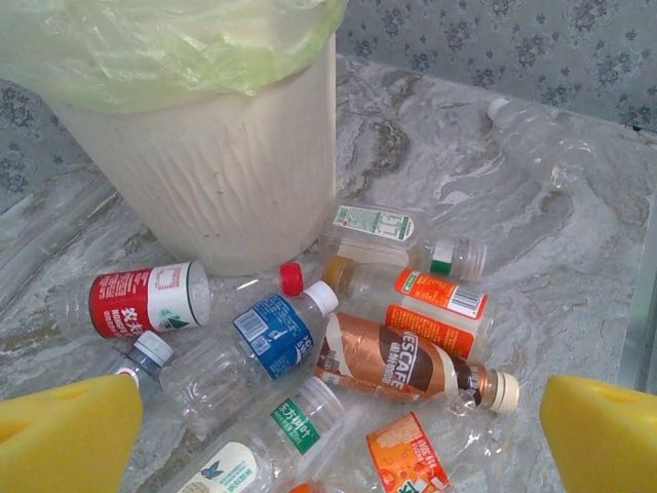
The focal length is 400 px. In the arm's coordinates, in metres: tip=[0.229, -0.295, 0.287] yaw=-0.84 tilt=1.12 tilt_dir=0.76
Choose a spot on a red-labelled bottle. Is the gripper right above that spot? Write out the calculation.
Red-labelled bottle: pixel (144, 300)
Spot straight below the gripper: below the picture
Gap right in the picture: about -0.189 m
Gap up in the picture: about 0.155 m
Picture right, in the arm's axes = (cos(yaw), sin(yaw)) = (cos(-0.84), sin(-0.84)) = (0.667, -0.745)
Picture up, in the arm's axes = (-sin(yaw), cos(yaw)) = (0.745, 0.667)
Move = gap right * picture right + gap up * picture up = -0.189 * (0.667, -0.745) + 0.155 * (0.745, 0.667) = (-0.011, 0.244) m
Goal = tip + move = (0.229, -0.295) + (-0.011, 0.244) = (0.218, -0.051) m
Length of the move = sqrt((-0.011)^2 + 0.244^2) = 0.244 m
Lined up (within 0.02 m)? 0.244 >= 0.02, so no
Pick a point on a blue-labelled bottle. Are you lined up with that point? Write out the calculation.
Blue-labelled bottle: pixel (269, 334)
Spot straight below the gripper: below the picture
Gap right in the picture: about -0.072 m
Gap up in the picture: about 0.118 m
Picture right, in the arm's axes = (cos(yaw), sin(yaw)) = (cos(-0.84), sin(-0.84)) = (0.667, -0.745)
Picture up, in the arm's axes = (-sin(yaw), cos(yaw)) = (0.745, 0.667)
Move = gap right * picture right + gap up * picture up = -0.072 * (0.667, -0.745) + 0.118 * (0.745, 0.667) = (0.040, 0.132) m
Goal = tip + move = (0.229, -0.295) + (0.040, 0.132) = (0.269, -0.163) m
Length of the move = sqrt(0.040^2 + 0.132^2) = 0.138 m
Lined up (within 0.02 m)? 0.138 >= 0.02, so no
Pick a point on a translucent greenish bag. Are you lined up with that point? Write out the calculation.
Translucent greenish bag: pixel (175, 46)
Spot straight below the gripper: below the picture
Gap right in the picture: about -0.086 m
Gap up in the picture: about 0.183 m
Picture right, in the arm's axes = (cos(yaw), sin(yaw)) = (cos(-0.84), sin(-0.84)) = (0.667, -0.745)
Picture up, in the arm's axes = (-sin(yaw), cos(yaw)) = (0.745, 0.667)
Move = gap right * picture right + gap up * picture up = -0.086 * (0.667, -0.745) + 0.183 * (0.745, 0.667) = (0.079, 0.186) m
Goal = tip + move = (0.229, -0.295) + (0.079, 0.186) = (0.308, -0.109) m
Length of the move = sqrt(0.079^2 + 0.186^2) = 0.202 m
Lined up (within 0.02 m)? 0.202 >= 0.02, so no
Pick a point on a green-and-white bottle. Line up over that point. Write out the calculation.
Green-and-white bottle: pixel (395, 231)
Spot straight below the gripper: below the picture
Gap right in the picture: about 0.040 m
Gap up in the picture: about 0.222 m
Picture right, in the arm's axes = (cos(yaw), sin(yaw)) = (cos(-0.84), sin(-0.84)) = (0.667, -0.745)
Picture up, in the arm's axes = (-sin(yaw), cos(yaw)) = (0.745, 0.667)
Move = gap right * picture right + gap up * picture up = 0.040 * (0.667, -0.745) + 0.222 * (0.745, 0.667) = (0.192, 0.118) m
Goal = tip + move = (0.229, -0.295) + (0.192, 0.118) = (0.421, -0.177) m
Length of the move = sqrt(0.192^2 + 0.118^2) = 0.225 m
Lined up before moving (within 0.02 m)? 0.225 >= 0.02, so no
